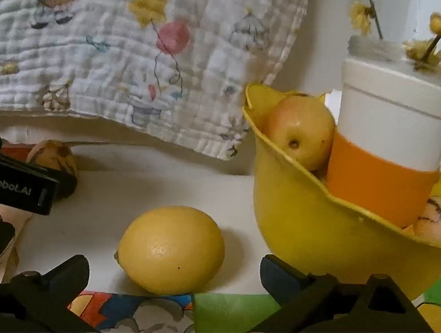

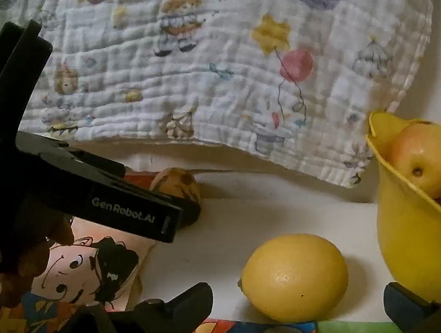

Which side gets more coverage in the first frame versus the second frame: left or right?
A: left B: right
B: right
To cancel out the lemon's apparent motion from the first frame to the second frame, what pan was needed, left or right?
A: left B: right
B: right
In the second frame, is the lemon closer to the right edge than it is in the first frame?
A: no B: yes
B: yes
